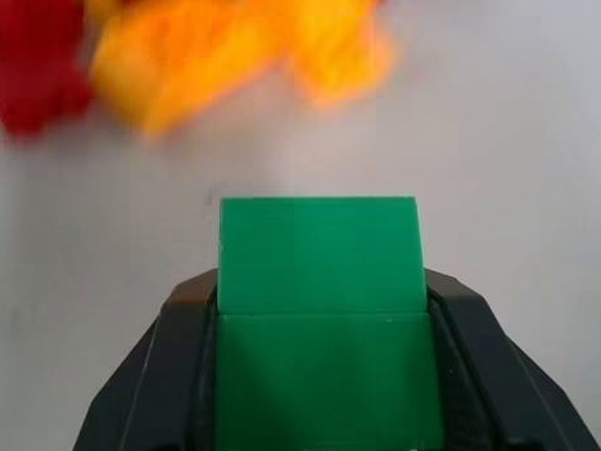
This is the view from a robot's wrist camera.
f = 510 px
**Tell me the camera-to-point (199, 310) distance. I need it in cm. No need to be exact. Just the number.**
7

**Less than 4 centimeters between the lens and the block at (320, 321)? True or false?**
False

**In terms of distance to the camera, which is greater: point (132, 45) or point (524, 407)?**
point (132, 45)

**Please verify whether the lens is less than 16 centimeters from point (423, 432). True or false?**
True

